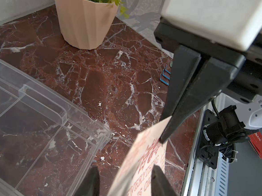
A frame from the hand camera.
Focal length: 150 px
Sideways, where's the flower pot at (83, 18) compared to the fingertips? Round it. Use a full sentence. Taken left-right from the claw, the flower pot at (83, 18) is located 12 centimeters to the left.
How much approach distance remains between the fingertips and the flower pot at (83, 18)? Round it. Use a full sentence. Ignoring sideways offset, the flower pot at (83, 18) is ahead of the fingertips along the approach axis by 40 centimeters.
